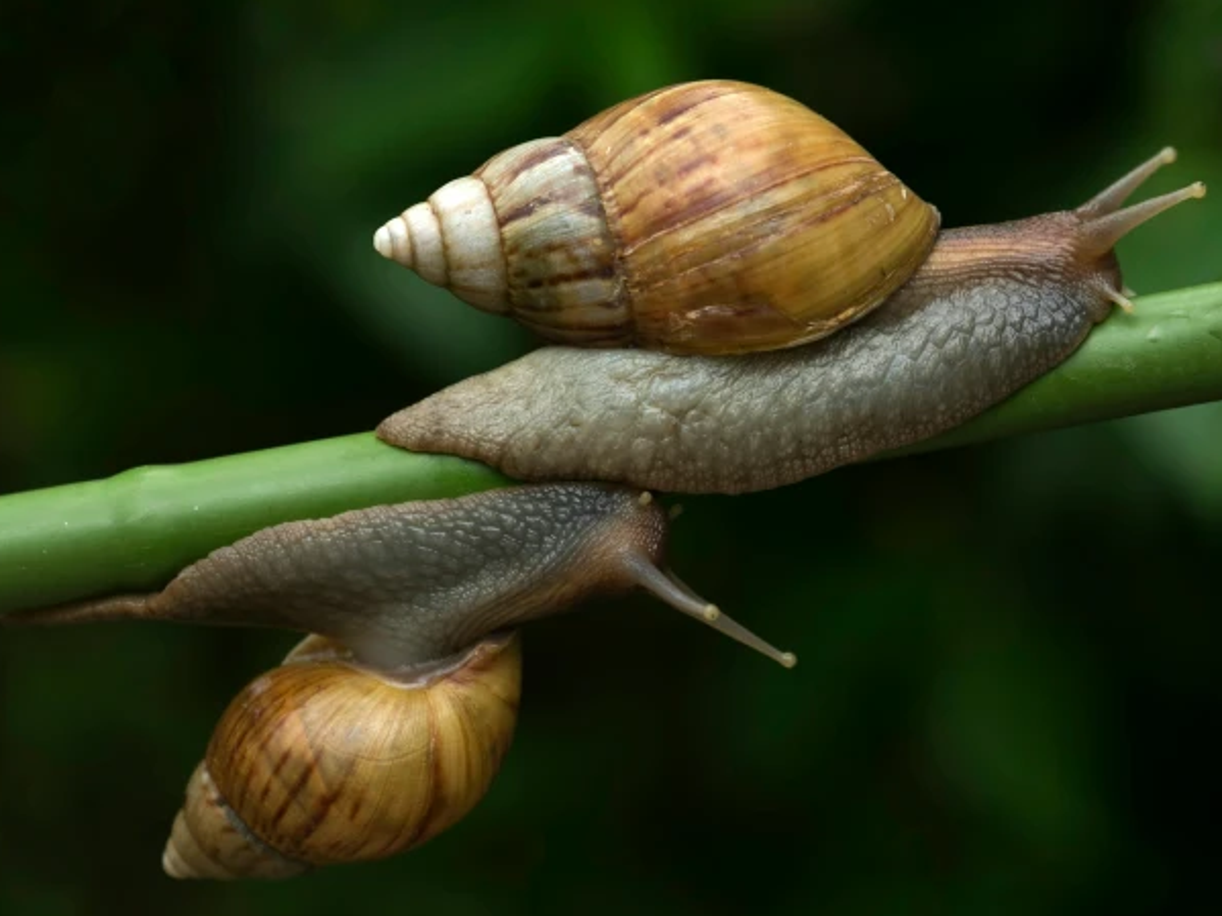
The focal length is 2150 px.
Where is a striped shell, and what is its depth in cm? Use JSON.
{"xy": [674, 227], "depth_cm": 22.2}
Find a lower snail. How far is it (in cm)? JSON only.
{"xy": [388, 662], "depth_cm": 24.1}
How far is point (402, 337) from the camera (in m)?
0.27
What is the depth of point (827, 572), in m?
0.28
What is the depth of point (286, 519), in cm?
22.3
